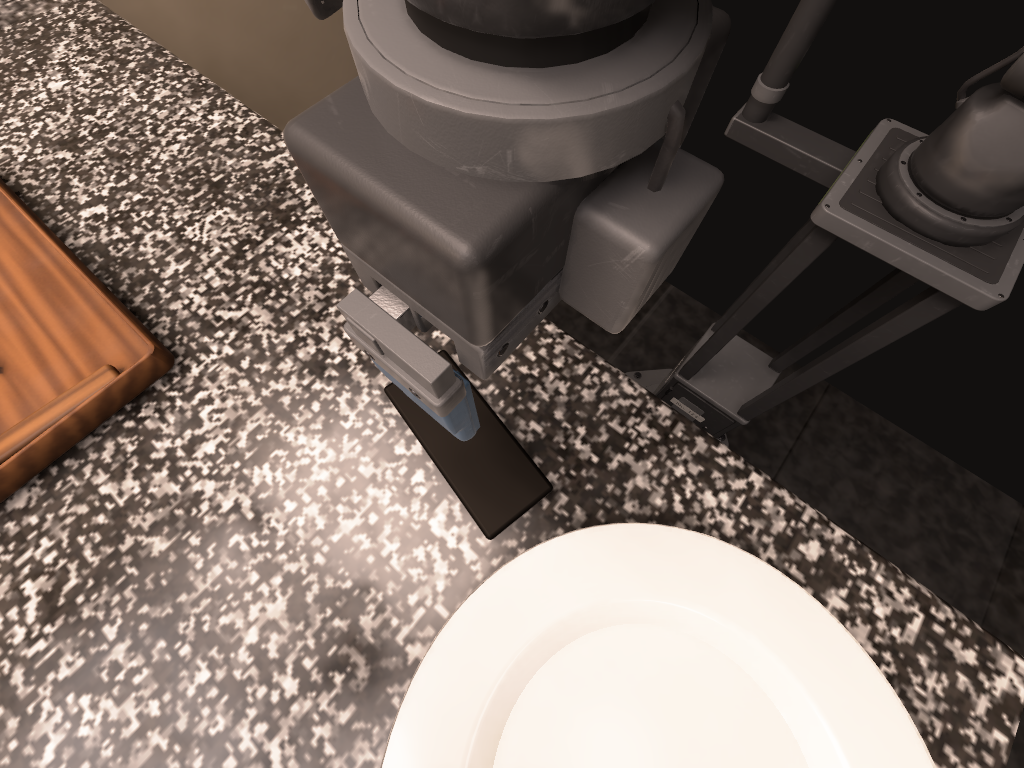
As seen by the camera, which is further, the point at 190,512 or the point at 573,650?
the point at 190,512

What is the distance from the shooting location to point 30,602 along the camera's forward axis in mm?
228

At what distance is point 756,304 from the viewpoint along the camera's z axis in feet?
1.953

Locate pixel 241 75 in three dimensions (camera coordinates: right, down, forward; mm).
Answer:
(-886, -1010, 1338)

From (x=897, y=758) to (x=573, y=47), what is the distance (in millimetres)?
312

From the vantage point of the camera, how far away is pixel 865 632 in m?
0.225

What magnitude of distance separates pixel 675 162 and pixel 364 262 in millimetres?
81

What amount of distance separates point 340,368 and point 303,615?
5.92 inches

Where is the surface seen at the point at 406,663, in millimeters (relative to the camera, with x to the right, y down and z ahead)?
(-56, 149, 218)

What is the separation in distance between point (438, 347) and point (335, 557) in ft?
0.480

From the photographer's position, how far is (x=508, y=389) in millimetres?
278

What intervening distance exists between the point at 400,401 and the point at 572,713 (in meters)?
0.196

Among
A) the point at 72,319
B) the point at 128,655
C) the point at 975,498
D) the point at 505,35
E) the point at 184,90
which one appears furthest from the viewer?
the point at 975,498

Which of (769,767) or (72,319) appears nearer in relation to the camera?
(769,767)

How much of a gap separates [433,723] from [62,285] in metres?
0.395

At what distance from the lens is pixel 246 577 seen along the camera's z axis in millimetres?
234

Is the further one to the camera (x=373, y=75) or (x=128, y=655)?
(x=128, y=655)

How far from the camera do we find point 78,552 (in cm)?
23.8

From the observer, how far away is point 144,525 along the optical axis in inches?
9.60

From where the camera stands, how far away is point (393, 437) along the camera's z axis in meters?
0.265

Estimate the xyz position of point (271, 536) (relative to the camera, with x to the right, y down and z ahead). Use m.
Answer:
(-0.142, 0.090, 0.242)

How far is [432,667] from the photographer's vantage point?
20.3 cm

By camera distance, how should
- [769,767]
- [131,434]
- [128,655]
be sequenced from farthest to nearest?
[131,434], [128,655], [769,767]
